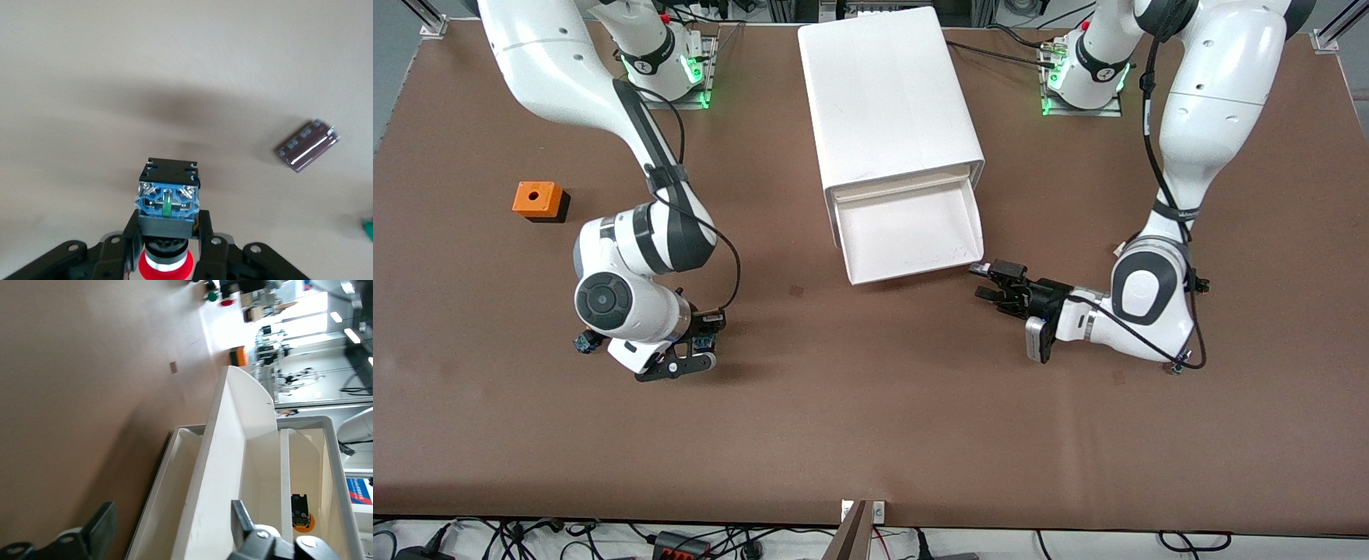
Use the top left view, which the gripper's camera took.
[INFO] the brown chip at (307, 145) maximum length: 2.1 inches
[INFO] estimated width of the brown chip at (307, 145): 1.2 inches
[INFO] the red button at (168, 201) camera depth: 5.2 inches
